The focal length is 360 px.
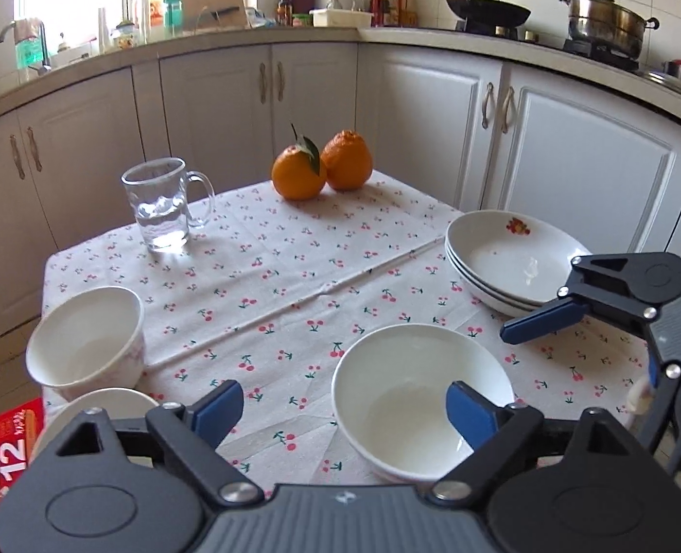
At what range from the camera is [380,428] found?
0.720 feet

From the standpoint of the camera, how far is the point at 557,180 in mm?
832

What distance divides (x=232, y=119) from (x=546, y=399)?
3.859 feet

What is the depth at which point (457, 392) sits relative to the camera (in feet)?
0.442

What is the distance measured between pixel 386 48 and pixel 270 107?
465 millimetres

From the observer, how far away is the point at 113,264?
1.252 ft

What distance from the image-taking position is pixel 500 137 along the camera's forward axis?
930 millimetres

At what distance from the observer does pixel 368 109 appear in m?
1.313

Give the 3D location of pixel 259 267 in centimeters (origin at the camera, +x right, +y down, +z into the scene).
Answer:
(-8.6, -1.1, 38.2)

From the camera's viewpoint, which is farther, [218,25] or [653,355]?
[218,25]

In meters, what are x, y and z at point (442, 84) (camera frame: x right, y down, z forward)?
(0.316, -0.612, 1.001)

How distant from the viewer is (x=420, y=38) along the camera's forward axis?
93.7cm

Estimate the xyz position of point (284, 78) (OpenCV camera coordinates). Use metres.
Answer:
(-0.195, -0.692, 1.121)

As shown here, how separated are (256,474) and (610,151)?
3.175 feet

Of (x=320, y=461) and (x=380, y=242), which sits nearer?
(x=320, y=461)

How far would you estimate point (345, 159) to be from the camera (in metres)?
0.514

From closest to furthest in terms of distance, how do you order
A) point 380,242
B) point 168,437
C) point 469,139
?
point 168,437 → point 380,242 → point 469,139

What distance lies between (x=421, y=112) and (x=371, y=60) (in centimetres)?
31.3

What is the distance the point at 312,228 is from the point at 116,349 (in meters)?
0.275

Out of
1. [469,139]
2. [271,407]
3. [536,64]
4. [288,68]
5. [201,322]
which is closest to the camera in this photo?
[271,407]

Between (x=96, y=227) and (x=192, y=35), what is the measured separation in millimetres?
661

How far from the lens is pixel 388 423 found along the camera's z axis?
22.3 centimetres
